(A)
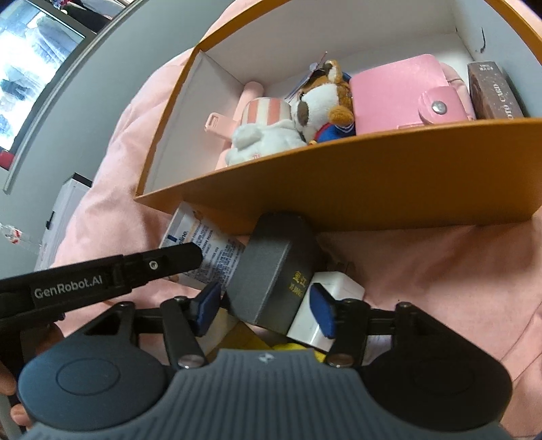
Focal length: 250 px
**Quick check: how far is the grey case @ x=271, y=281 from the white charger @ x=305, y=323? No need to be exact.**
34 mm

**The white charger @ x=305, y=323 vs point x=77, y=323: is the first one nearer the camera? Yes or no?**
Yes

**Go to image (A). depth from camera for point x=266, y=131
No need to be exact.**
195 mm

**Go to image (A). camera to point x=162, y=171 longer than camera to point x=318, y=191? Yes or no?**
Yes

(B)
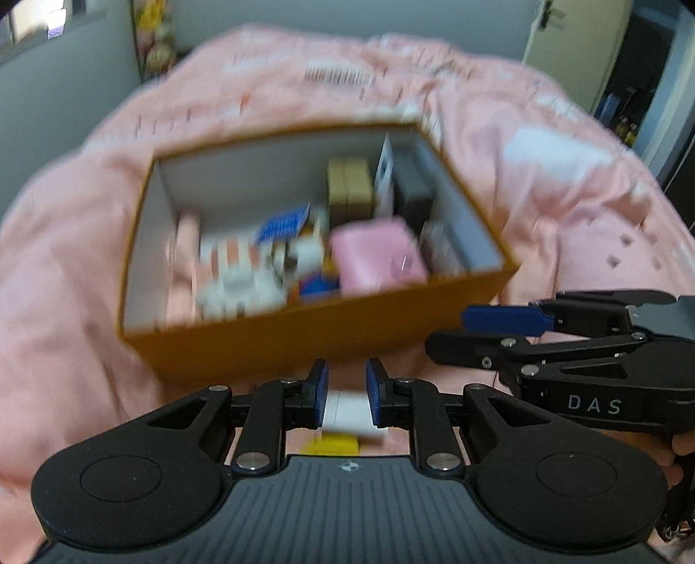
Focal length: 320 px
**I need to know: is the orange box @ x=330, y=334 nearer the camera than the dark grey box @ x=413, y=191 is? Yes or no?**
Yes

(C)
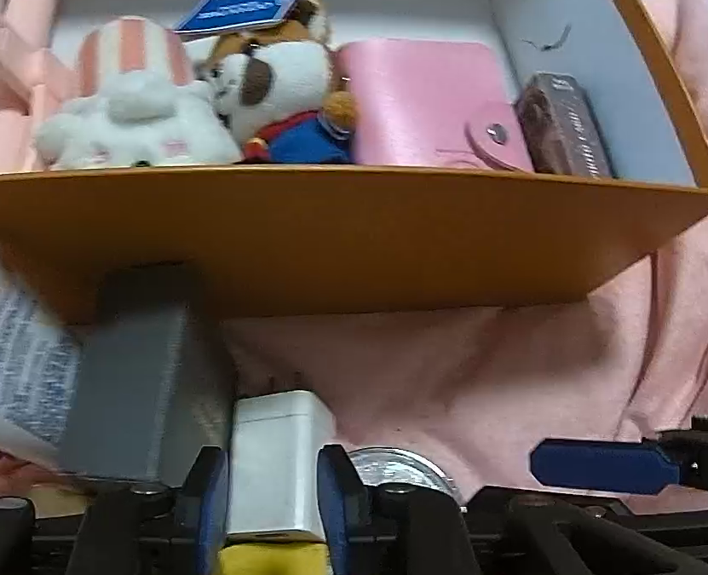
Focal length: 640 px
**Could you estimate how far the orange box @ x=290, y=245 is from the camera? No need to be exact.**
209 mm

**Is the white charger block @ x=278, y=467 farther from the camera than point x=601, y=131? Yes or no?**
No

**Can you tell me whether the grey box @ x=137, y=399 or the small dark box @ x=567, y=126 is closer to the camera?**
The grey box

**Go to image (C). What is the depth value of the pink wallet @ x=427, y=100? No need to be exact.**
265 mm

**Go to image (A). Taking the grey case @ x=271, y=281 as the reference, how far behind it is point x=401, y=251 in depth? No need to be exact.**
32 mm

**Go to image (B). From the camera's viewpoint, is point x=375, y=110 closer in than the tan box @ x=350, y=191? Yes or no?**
No

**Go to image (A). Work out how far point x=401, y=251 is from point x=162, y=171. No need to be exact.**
217 mm

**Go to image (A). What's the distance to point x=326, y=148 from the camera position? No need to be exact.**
91 mm

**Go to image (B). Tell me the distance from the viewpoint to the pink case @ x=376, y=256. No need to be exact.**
286 mm

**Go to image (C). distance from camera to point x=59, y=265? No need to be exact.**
197 mm

